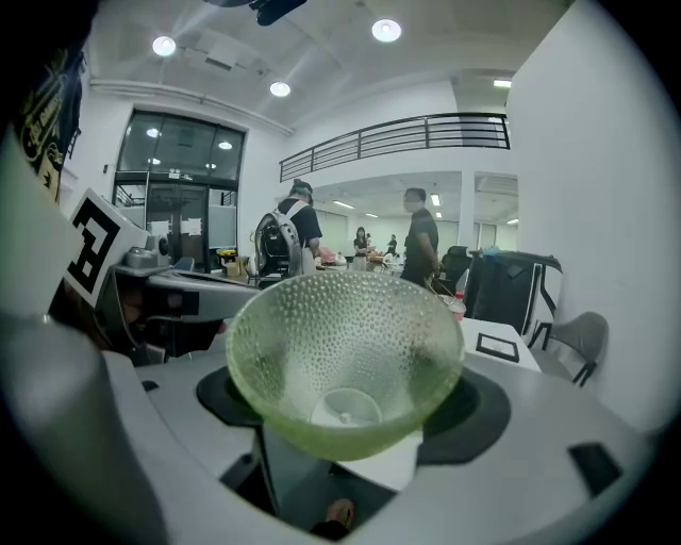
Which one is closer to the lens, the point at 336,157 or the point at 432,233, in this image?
The point at 432,233
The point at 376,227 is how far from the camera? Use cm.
704 cm
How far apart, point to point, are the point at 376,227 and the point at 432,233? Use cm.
599 cm
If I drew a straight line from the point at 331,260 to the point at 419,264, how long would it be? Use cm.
607 cm
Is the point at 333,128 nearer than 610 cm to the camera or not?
Yep
